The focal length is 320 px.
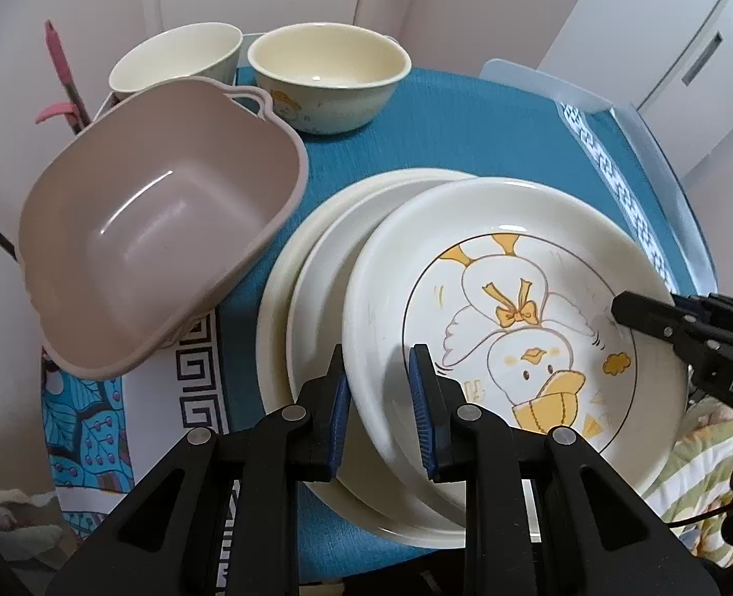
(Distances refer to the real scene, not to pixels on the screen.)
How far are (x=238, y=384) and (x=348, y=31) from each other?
0.294 m

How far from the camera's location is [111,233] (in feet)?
0.511

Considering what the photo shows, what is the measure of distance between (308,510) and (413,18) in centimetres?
133.4

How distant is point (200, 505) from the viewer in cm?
4.8

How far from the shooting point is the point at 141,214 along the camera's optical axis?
0.542ft

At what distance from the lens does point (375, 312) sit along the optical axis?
0.390 ft

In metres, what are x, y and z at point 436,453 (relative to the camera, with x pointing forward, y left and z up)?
(0.065, -0.016, -0.036)

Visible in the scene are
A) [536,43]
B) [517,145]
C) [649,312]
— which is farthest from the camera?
[536,43]

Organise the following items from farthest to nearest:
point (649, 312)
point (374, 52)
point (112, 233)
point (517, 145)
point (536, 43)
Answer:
1. point (536, 43)
2. point (517, 145)
3. point (374, 52)
4. point (112, 233)
5. point (649, 312)

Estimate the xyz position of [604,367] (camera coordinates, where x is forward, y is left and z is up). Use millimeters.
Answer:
(127, -124, -38)

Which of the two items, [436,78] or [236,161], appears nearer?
[236,161]

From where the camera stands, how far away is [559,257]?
0.458ft

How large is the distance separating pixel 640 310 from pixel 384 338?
128 millimetres

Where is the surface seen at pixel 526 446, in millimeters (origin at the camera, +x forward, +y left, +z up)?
(64, -39, -37)

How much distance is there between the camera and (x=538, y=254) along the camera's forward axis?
0.463 feet

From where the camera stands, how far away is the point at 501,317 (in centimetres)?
13.7

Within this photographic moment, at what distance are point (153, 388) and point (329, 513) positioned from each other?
114mm

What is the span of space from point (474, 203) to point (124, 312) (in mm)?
198

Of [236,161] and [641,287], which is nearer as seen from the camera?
[641,287]

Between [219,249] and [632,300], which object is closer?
[632,300]

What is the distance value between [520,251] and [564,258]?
0.027 meters

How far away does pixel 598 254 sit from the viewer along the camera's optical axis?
13.2 cm

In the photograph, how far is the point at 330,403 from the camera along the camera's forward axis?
0.267ft
